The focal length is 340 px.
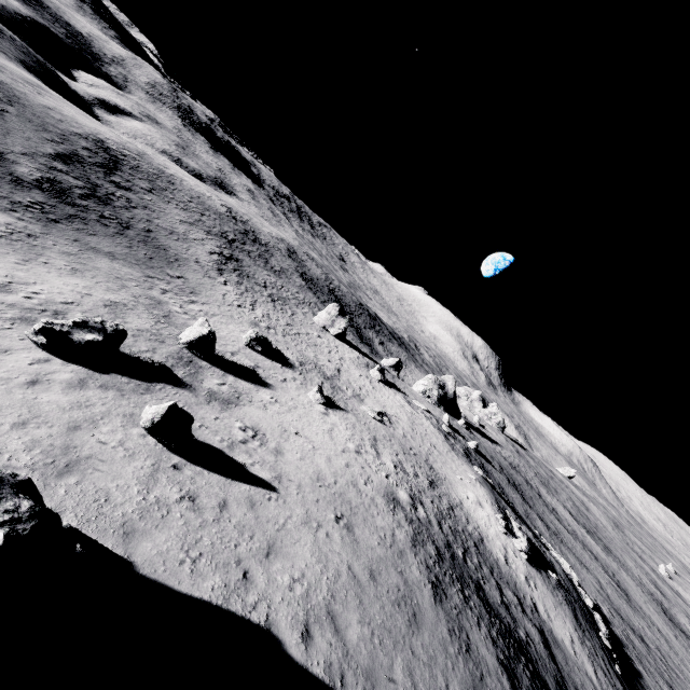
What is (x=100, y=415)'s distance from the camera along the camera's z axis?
11.5m

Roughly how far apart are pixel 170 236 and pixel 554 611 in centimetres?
5146

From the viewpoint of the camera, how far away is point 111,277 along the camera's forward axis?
86.2ft

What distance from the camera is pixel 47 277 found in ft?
64.8

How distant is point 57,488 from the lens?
8.16 m

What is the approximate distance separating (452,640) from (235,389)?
1542cm

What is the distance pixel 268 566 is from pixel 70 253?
26.7 meters

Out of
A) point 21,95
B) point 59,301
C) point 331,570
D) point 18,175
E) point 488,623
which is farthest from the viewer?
point 21,95

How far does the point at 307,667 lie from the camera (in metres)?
7.88

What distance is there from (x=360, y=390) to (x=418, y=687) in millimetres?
30446

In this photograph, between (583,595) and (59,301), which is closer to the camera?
(59,301)

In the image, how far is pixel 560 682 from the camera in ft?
51.9

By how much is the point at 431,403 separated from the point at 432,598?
53891 millimetres

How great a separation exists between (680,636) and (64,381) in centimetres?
9087

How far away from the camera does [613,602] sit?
43625 mm

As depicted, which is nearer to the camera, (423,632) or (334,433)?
(423,632)

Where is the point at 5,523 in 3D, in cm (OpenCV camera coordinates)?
(-470, 247, 479)

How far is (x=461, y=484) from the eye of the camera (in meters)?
30.2

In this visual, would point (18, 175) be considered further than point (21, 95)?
No

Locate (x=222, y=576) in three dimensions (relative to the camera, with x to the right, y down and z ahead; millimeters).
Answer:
(-3026, 5719, 8531)

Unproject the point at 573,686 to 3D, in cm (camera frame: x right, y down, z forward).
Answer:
(1100, 1646, 1664)

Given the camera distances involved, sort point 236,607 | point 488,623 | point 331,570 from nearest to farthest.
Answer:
point 236,607, point 331,570, point 488,623

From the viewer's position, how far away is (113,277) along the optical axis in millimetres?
26547
